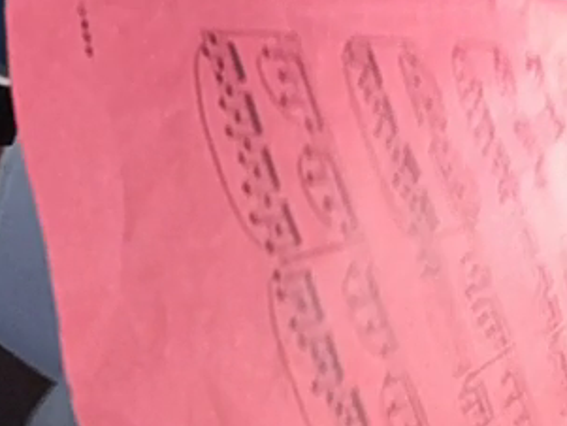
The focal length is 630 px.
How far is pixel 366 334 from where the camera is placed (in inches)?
4.52

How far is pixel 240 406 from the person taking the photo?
0.095 metres

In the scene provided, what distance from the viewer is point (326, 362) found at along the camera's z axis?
0.352ft

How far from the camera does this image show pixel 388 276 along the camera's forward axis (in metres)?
0.121

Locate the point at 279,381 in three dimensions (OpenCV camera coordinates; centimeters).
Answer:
(-0.1, 2.7, 10.0)

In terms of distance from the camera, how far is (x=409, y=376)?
0.120 meters

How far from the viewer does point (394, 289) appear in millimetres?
121

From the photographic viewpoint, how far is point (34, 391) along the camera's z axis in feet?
2.472

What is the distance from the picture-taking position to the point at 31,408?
719mm

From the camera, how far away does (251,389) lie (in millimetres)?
97

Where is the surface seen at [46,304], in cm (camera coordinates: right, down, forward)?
(-34.5, 13.2, 87.2)

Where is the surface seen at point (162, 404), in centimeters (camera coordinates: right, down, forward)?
(-1.7, 2.7, 8.7)
